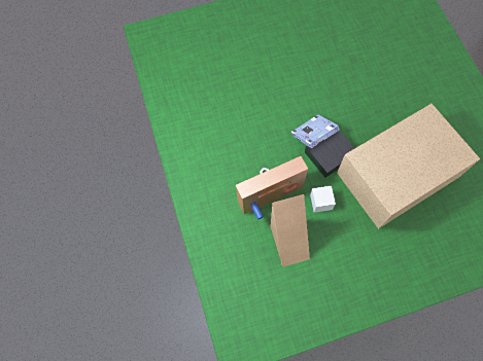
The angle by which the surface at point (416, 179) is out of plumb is 90°.
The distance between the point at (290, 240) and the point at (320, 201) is 111 millimetres.
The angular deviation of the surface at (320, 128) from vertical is 57°.
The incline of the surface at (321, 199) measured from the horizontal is 0°.
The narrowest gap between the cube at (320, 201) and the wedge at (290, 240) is 39 millimetres.
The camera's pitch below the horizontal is 69°.
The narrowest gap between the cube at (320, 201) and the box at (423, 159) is 42 millimetres.
